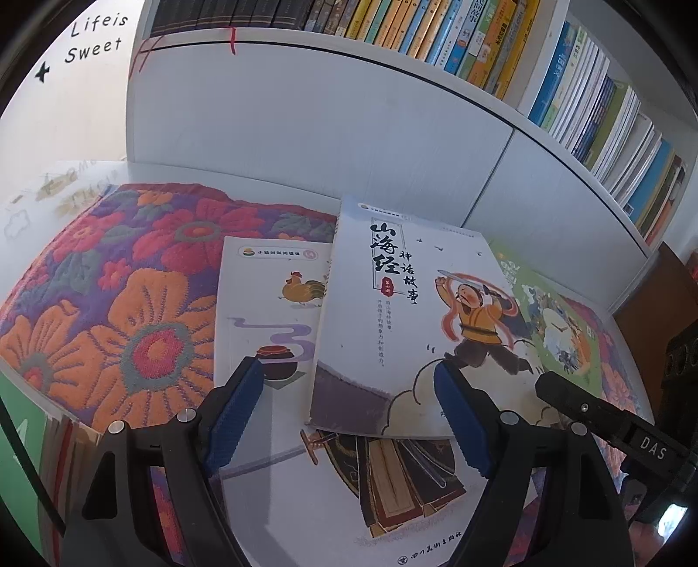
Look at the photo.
From the look of it, the point at 220,202 is 22.4 centimeters from the camera.
The image puts the point at 197,275 at a depth of 15.1 centimeters.
For the point at 295,143 versus the point at 507,321, closer to the camera is the point at 507,321.
The point at 295,143 lies at a distance from the point at 226,353 of about 24.5 centimeters.
